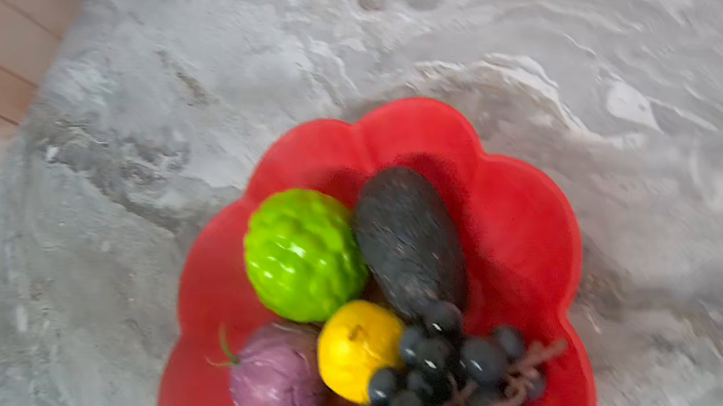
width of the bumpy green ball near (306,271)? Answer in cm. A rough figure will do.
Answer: My estimate is 6 cm.
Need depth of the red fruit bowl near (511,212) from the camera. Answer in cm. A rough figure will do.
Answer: The depth is 24 cm.
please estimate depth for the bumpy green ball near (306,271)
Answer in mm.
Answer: Estimated at 237 mm.
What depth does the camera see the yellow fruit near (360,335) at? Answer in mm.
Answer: It's 221 mm away.
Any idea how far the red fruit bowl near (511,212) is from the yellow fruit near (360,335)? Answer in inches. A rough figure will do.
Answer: Best guess: 4 in.
